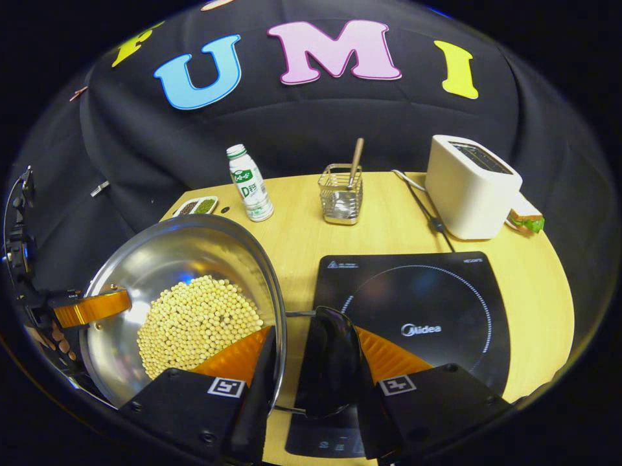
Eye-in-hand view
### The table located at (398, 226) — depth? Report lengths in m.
0.397 m

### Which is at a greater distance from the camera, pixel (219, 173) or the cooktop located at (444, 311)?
pixel (219, 173)

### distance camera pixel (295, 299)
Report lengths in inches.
12.4 in

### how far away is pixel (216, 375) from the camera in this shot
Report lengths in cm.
6.5 cm

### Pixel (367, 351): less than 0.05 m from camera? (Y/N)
N

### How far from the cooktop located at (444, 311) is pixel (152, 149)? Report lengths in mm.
977 mm

